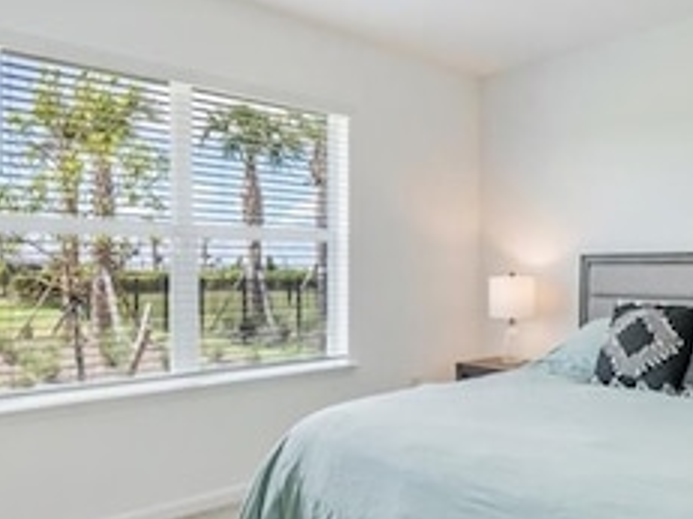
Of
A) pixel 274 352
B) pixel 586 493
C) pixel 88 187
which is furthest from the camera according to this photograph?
pixel 274 352

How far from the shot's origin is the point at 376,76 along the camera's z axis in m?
4.25

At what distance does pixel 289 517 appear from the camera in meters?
2.47

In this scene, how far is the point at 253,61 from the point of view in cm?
378

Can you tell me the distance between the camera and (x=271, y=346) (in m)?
3.99

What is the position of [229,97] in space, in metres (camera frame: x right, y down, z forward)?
(-0.54, -0.82, 3.77)

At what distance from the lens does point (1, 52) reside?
3199 millimetres

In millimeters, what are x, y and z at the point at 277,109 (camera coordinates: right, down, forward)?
(-319, -809, 3965)

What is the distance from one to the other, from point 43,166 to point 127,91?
0.51 metres

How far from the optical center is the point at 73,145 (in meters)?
3.37

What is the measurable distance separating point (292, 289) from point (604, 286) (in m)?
1.77

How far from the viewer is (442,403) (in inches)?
100

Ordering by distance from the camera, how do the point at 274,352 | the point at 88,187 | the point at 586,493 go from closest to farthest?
the point at 586,493
the point at 88,187
the point at 274,352

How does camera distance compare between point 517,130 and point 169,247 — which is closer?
point 169,247

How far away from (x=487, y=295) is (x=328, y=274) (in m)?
1.13

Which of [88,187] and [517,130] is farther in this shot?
[517,130]

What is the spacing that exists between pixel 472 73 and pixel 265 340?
2.25 meters

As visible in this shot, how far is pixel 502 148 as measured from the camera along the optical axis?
15.2 feet

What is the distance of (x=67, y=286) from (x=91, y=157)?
0.58 meters

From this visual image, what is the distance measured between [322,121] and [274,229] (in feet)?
2.32

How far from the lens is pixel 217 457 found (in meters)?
3.65

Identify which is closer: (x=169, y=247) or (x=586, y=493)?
(x=586, y=493)

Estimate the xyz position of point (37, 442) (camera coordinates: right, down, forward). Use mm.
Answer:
(-1219, 760, 3176)
